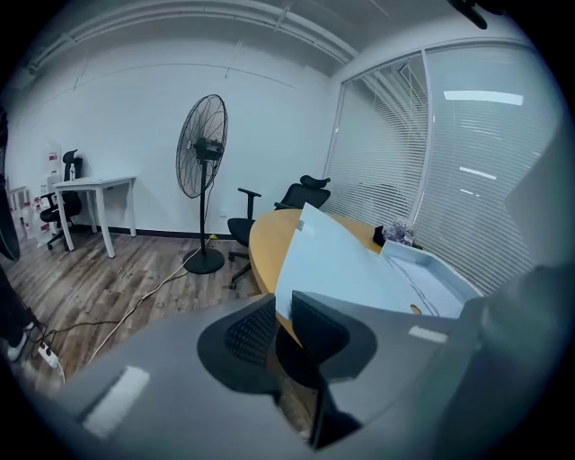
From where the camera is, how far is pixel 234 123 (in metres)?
1.207

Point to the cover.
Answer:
(341, 261)

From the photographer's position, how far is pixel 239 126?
1.233 m

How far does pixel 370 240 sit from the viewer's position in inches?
19.73

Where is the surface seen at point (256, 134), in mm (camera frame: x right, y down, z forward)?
(-306, -1032, 1316)

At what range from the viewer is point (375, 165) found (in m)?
0.964

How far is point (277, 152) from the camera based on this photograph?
56.68 inches

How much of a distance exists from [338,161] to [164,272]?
6.743 feet

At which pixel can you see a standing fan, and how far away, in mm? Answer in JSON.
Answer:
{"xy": [202, 154], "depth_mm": 845}

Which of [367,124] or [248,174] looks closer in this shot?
[367,124]

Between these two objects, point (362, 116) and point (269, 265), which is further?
point (362, 116)

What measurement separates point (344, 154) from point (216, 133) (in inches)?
48.96

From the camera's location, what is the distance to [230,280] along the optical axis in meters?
1.070

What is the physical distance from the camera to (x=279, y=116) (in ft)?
4.292

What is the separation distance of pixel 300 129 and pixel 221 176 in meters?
1.075

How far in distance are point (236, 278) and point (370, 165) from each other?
149.7 centimetres

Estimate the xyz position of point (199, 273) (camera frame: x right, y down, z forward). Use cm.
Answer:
(-73.7, 40.4, 102.7)

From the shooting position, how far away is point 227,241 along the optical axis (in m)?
1.666

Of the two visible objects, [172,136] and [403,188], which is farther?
[172,136]
